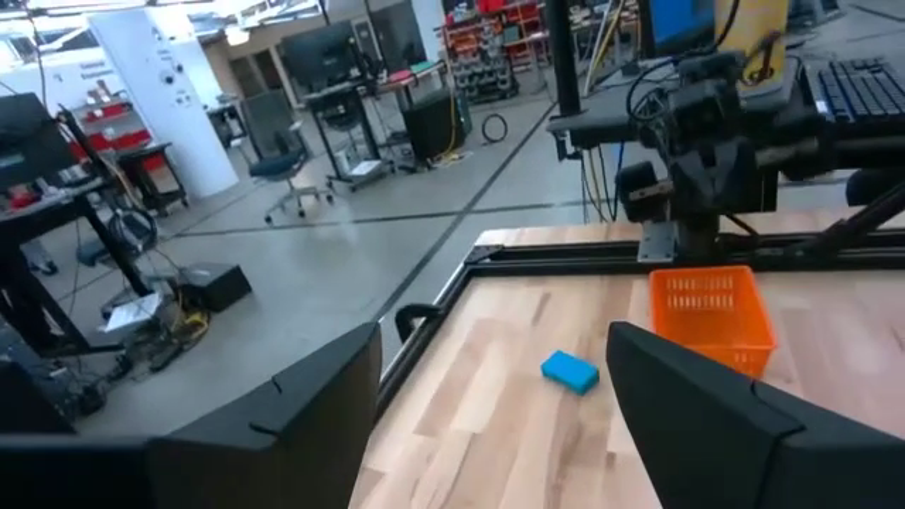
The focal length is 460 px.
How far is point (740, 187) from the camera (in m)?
0.423
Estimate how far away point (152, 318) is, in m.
3.058
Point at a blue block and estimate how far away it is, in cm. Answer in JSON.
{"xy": [571, 371], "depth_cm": 53.8}
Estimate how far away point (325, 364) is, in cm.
8.0
